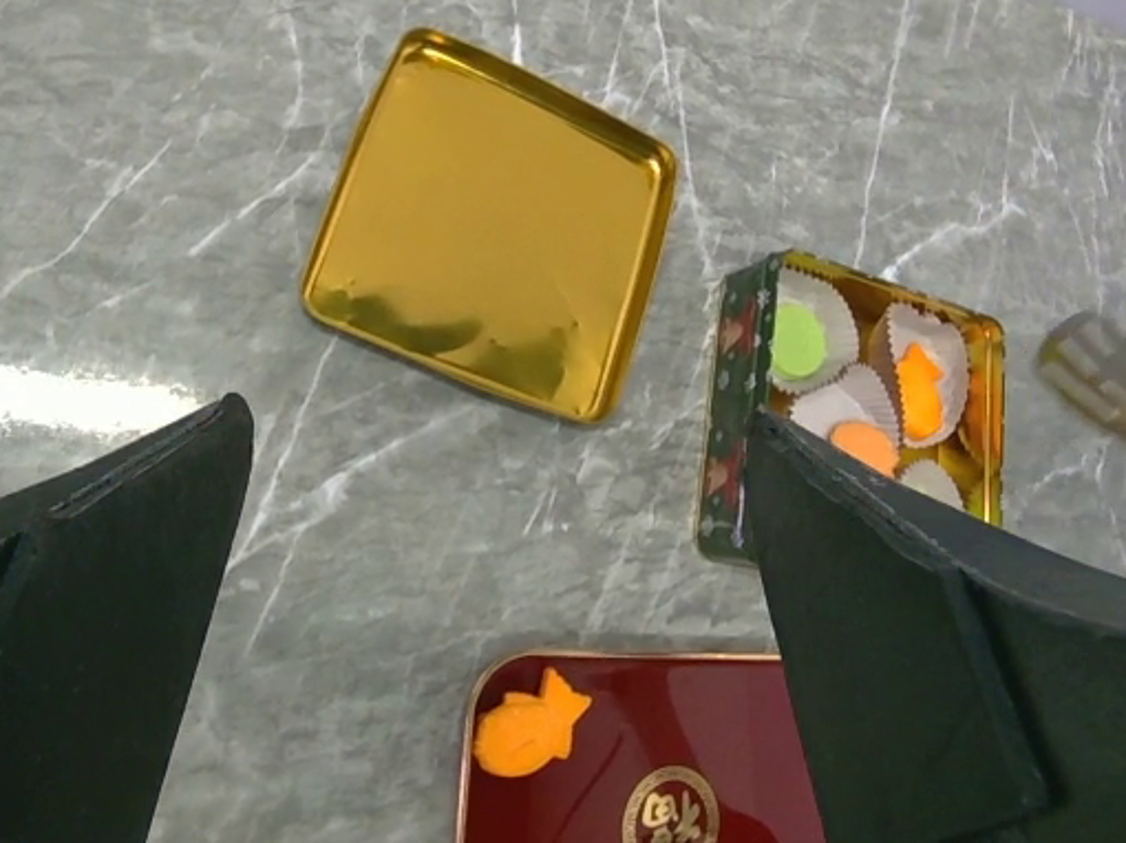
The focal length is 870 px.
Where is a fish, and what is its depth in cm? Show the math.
Location: (524, 731)
Edge pixels: (477, 763), (584, 695)
Size in pixels = sqrt((584 - 477)^2 + (763 - 695)^2) = 127 px
True size: about 6.1 cm
Distance from the camera = focal length * true size / size in pixels = 870 * 6.1 / 127 = 41.8 cm
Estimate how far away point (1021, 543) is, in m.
0.090
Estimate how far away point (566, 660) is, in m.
0.424
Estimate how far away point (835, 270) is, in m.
0.497
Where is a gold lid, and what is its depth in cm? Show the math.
Location: (491, 239)
Edge pixels: (345, 165), (651, 287)
Size in pixels = sqrt((651 - 345)^2 + (287 - 165)^2) = 329 px
True size: about 18.0 cm
Distance from the camera = focal length * true size / size in pixels = 870 * 18.0 / 329 = 47.6 cm
